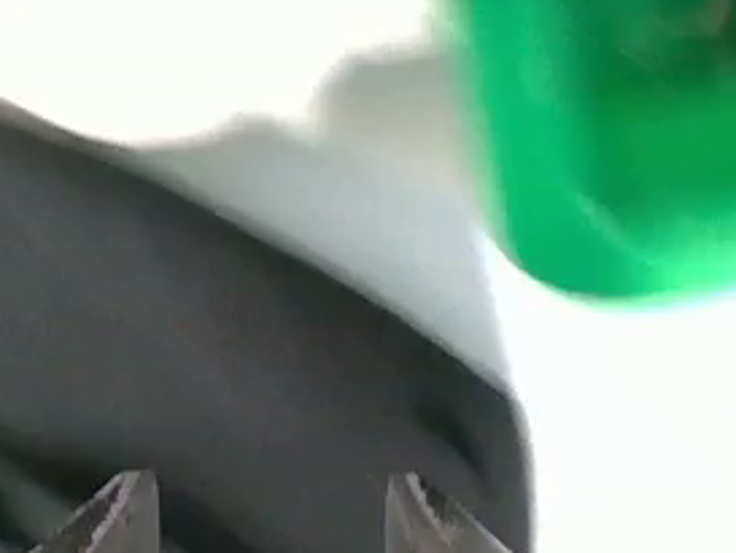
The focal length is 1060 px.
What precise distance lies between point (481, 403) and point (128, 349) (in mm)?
64

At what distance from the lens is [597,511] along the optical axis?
0.205m

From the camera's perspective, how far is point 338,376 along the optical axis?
184mm

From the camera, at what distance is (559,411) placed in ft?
0.656

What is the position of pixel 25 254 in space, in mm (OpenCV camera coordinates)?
(-58, -4, 177)

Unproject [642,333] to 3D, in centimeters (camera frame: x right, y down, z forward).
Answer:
(4.9, 1.1, 19.3)

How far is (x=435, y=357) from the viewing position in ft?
0.622

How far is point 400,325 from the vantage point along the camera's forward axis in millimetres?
188

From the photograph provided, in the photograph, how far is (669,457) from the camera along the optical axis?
201 millimetres

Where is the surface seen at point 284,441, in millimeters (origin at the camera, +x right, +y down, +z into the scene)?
(-15, 29, 184)

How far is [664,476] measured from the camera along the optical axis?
0.663 ft

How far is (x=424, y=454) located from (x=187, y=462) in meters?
0.043

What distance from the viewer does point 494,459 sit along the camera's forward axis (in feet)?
0.634

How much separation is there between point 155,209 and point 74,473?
0.053 metres

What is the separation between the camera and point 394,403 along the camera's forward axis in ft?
0.615

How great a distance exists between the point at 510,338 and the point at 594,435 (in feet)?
0.087

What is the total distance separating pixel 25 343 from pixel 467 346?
3.09 inches

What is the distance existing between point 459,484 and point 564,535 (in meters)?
0.029
